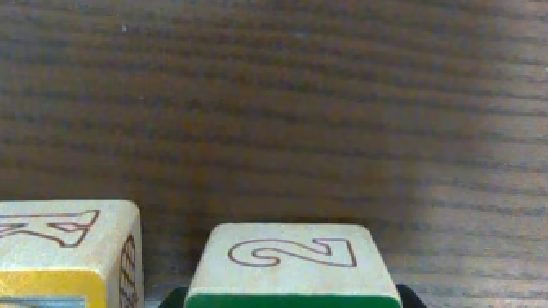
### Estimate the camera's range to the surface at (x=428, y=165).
~0.103 m

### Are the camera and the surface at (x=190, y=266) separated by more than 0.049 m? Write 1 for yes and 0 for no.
1

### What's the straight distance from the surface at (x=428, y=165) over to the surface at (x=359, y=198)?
~0.015 m

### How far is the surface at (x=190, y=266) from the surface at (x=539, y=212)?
~0.071 m

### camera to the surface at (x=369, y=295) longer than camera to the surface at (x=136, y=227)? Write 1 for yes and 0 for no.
0

